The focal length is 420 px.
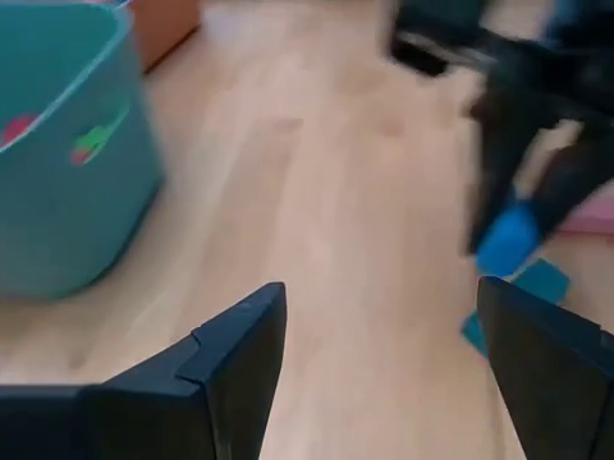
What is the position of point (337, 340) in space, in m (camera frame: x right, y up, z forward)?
(0.018, -0.066, 0.244)

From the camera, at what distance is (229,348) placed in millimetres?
71

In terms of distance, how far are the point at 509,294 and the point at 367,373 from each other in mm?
156

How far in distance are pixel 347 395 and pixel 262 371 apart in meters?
0.153

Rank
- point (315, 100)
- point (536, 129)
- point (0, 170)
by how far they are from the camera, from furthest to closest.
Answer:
point (315, 100) > point (0, 170) > point (536, 129)

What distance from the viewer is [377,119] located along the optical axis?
14.92 inches

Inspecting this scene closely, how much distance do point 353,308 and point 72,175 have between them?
0.178 m

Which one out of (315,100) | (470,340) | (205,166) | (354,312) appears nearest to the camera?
(470,340)

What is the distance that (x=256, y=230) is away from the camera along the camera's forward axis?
0.307 metres

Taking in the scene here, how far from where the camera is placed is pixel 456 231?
28.7cm

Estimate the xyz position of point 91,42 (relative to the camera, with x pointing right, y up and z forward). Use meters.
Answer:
(-0.157, 0.137, 0.315)

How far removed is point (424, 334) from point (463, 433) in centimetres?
5.7

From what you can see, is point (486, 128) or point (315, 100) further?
point (315, 100)

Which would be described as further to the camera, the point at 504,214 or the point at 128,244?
the point at 128,244

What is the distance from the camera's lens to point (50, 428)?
0.039m

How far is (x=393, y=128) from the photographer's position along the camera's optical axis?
36.9 centimetres

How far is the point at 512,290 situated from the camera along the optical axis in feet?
0.300

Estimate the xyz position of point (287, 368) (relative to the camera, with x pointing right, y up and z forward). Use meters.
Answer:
(-0.011, -0.079, 0.236)

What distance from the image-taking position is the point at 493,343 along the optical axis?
0.091 m

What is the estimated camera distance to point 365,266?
276 millimetres

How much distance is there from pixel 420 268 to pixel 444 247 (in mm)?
26

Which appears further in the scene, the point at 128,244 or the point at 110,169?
the point at 128,244
